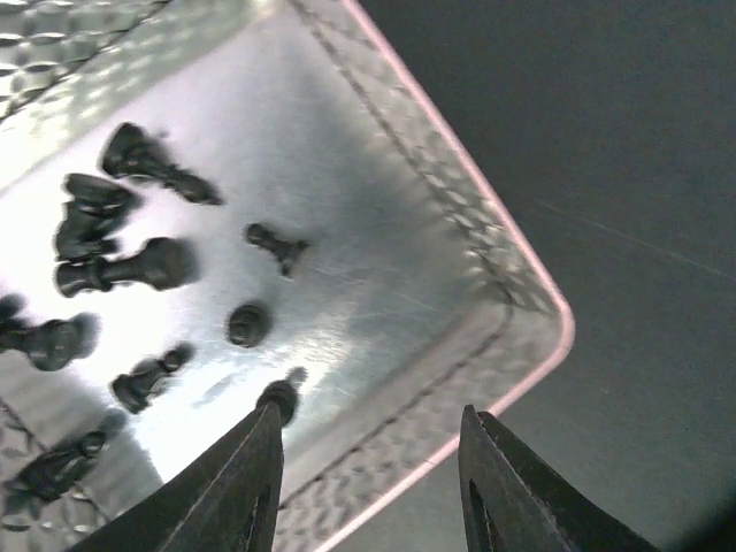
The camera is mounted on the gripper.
Could you estimate how far the point at (294, 62) is from the camera? [m] No need to be exact. Digits only.
0.16
From this vantage point, how far off is the point at (421, 216)? [m] No need to be exact. Digits only.
0.17
what depth is the point at (602, 354) at
[m] No need to be exact. Digits only.
0.19
Find the depth of the point at (260, 459). [m] No need to be exact. Digits only.
0.08
